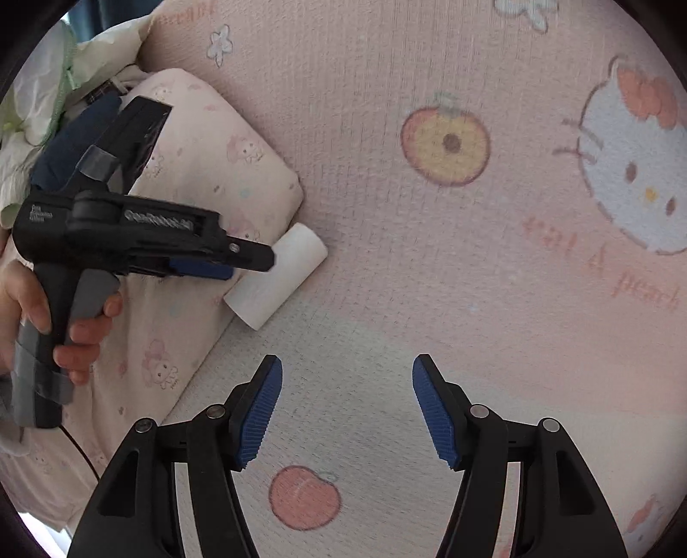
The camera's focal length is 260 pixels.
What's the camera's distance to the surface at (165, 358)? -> 19.1 centimeters
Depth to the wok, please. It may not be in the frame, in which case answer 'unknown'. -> unknown
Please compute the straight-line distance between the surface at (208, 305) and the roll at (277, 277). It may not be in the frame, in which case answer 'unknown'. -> 6.9 centimeters
